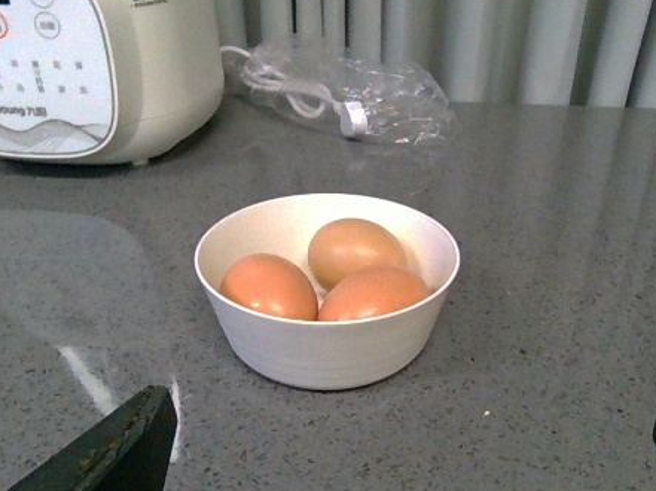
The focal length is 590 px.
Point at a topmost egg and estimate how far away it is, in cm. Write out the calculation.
Position in the image: (347, 246)
Opposite edges: (308, 261), (395, 236)
Size in pixels = √((395 − 308)² + (261 − 236)²) = 91 px
Actual size ≈ 4.5 cm
Distance = focal length × actual size / size in pixels = 590 × 4.5 / 91 = 29.2 cm
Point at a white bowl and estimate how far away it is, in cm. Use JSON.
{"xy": [307, 354], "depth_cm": 23.2}
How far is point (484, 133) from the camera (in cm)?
58.2
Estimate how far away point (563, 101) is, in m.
0.68
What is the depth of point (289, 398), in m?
0.25
